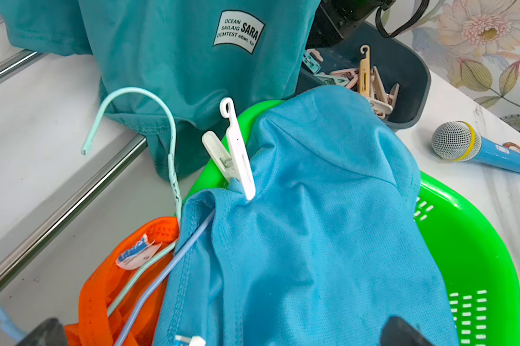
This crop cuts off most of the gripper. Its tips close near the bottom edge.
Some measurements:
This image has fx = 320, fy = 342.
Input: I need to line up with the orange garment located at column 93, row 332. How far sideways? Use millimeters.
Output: Just about 66 millimeters left.
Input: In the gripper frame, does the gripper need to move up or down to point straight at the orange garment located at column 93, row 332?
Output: It's down in the gripper's frame.
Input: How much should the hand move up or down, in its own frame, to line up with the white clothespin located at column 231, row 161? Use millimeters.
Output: Move 27 millimeters down.
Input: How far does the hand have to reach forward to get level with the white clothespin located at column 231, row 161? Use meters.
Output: Around 0.156 meters to go.
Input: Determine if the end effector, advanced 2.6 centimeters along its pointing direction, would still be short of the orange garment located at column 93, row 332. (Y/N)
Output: Y
